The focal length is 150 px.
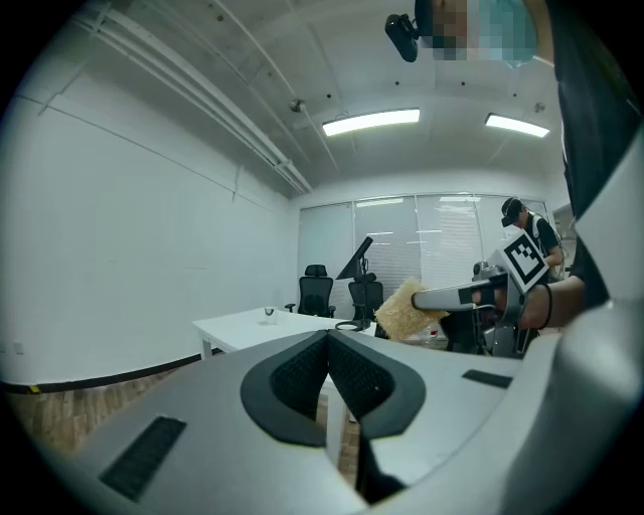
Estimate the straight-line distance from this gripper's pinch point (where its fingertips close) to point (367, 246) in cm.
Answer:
79.8

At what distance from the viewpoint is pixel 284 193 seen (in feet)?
9.988

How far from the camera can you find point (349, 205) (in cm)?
271.7

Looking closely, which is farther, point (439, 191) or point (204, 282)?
point (439, 191)

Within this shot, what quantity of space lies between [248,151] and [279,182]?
90.2 cm

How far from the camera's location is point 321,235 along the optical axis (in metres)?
2.847

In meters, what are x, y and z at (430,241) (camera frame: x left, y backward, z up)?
(-1.684, -2.137, 0.210)

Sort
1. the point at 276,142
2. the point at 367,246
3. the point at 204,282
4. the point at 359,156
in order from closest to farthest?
the point at 367,246 → the point at 204,282 → the point at 276,142 → the point at 359,156

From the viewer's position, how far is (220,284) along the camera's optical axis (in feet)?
5.512

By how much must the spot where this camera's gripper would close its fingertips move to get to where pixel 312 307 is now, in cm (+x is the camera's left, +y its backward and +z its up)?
(18.8, -206.0, -72.1)

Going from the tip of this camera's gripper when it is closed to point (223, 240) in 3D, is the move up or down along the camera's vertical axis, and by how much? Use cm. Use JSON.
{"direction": "up", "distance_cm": 23.7}

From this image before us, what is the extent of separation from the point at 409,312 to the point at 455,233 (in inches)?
107.27

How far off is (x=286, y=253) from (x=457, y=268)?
3057 millimetres

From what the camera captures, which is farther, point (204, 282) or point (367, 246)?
point (204, 282)

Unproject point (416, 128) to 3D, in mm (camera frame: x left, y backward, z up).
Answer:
(-1667, -2032, 2319)

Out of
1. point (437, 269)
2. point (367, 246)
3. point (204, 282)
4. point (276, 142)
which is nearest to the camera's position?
point (367, 246)

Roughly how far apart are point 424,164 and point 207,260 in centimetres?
371.7

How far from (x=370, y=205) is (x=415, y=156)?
4.431ft

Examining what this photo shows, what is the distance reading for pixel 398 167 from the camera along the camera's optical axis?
7.970 feet

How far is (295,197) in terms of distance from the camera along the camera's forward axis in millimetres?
3169

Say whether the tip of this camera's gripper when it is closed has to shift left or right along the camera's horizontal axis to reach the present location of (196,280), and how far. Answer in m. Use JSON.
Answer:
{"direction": "left", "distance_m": 1.431}

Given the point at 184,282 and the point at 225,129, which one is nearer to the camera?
the point at 184,282

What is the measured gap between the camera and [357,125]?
154.1 cm

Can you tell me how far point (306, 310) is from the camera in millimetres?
2172

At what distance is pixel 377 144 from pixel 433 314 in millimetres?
3500

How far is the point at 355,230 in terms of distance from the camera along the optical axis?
261.4 centimetres

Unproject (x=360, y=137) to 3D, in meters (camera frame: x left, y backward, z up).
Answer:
(-0.710, -2.506, 2.322)
